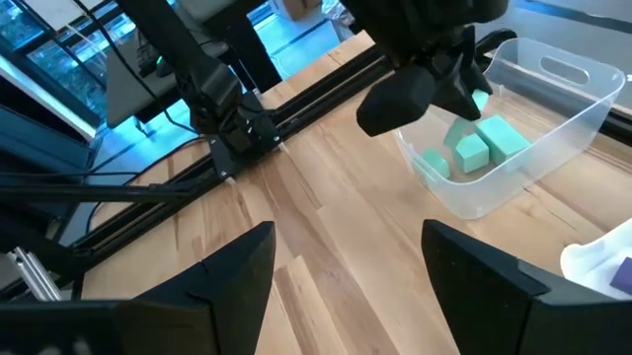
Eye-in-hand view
my fingertips and the white bin seen at x=556, y=88: how far apart in cm? A rough figure will do. Tell me briefly.
Answer:
About 42 cm straight-line.
Relative to my gripper, is the small solid teal block seen at x=470, y=151 on the left or the right? Tell me briefly.
Answer:
I'm going with right.
lateral/vertical alignment correction for the purple block seen at x=617, y=284
(Unit: cm) A rough figure will do. Tell me briefly.
Answer:
Adjust 23 cm to the right and 12 cm down.
What forward distance along the gripper's axis separates the fingertips from the small solid teal block seen at x=470, y=151 in cm? A rough figure will do. Tell me briefly.
Answer:
Roughly 25 cm ahead of the tips.
How far is the purple block seen at x=617, y=284 in front of your fingers, counting only the gripper's forward direction in cm? A rough figure will do. Tell me briefly.
Answer:
Roughly 12 cm.
